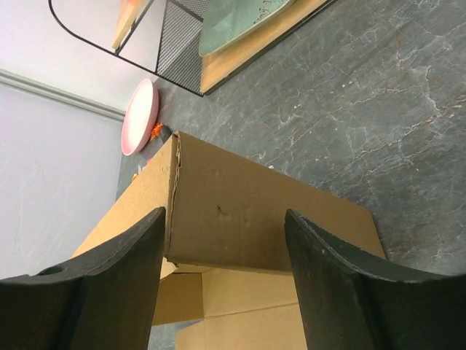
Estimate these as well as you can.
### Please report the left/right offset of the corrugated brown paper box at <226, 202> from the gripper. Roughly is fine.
With respect to the gripper tips, the lateral displacement of the corrugated brown paper box at <226, 202> is 1 mm to the left.

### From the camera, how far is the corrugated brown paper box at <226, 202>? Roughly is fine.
Seen from the camera, the corrugated brown paper box at <226, 202> lies at a depth of 142 mm.

